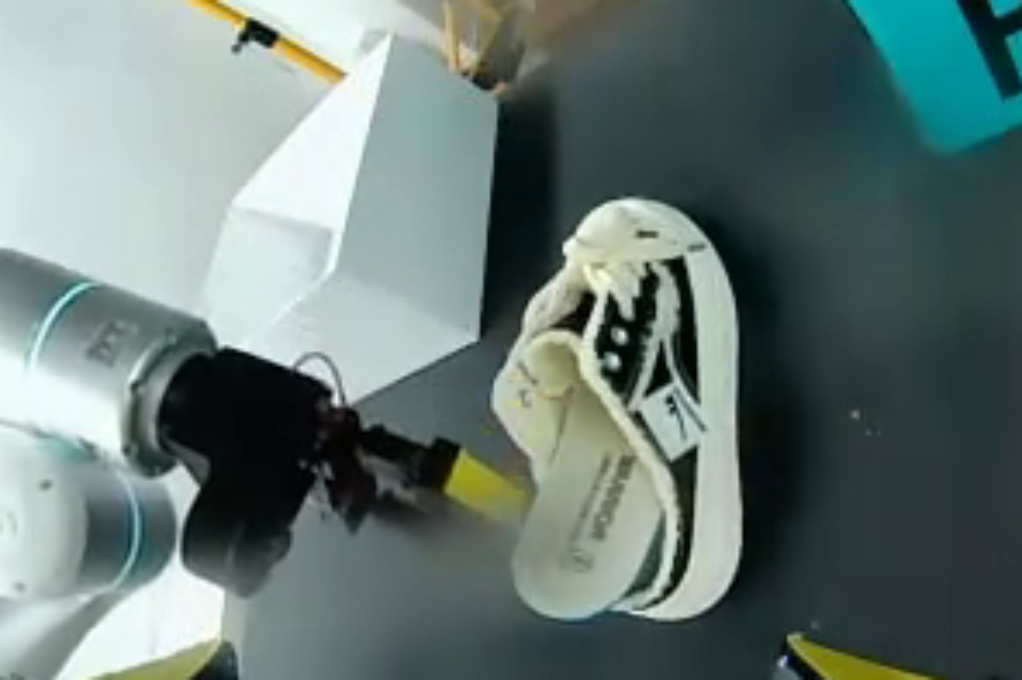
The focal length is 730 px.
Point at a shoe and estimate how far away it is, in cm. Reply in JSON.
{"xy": [626, 426], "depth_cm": 32.2}
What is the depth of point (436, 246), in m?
0.596
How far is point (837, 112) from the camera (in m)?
0.394
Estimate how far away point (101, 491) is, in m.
0.389
